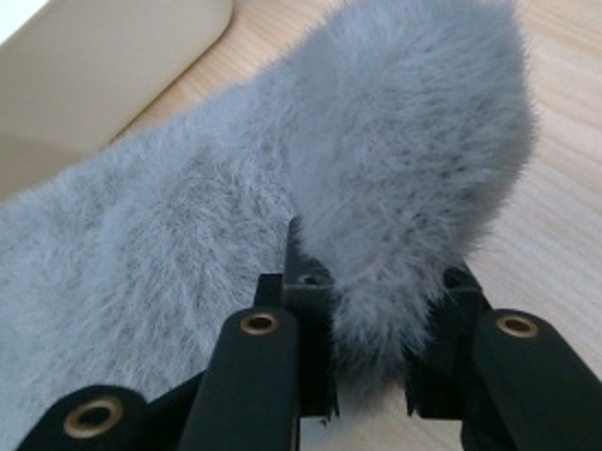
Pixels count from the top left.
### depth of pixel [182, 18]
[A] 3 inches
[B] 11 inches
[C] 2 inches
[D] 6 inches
[B]

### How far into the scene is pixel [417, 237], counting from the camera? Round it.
3 inches

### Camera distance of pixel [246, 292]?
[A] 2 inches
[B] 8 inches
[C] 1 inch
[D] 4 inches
[D]

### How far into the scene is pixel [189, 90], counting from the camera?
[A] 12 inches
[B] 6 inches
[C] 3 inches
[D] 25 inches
[A]

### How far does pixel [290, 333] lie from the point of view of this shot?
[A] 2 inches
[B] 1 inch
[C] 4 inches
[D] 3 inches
[D]

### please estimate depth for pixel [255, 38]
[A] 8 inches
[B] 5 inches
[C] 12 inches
[C]

